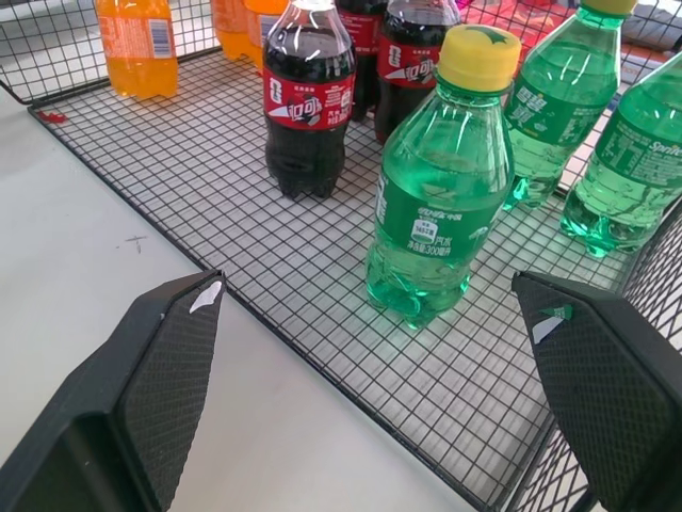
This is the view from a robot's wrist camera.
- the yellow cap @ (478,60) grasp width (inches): 1.1
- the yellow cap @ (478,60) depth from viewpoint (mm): 156
